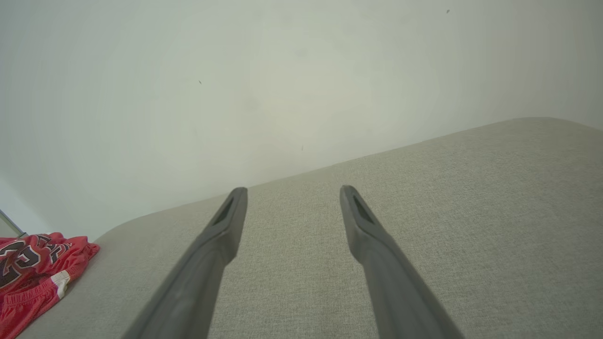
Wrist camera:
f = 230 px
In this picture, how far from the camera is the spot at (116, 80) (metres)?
~0.586 metres
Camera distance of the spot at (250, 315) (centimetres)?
~22.5 centimetres
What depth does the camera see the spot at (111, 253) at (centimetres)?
~44.7 centimetres
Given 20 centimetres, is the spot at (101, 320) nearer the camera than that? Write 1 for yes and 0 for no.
0
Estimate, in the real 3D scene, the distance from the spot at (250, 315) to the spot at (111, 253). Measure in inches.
~15.9 inches
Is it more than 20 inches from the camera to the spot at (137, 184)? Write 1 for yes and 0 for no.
1
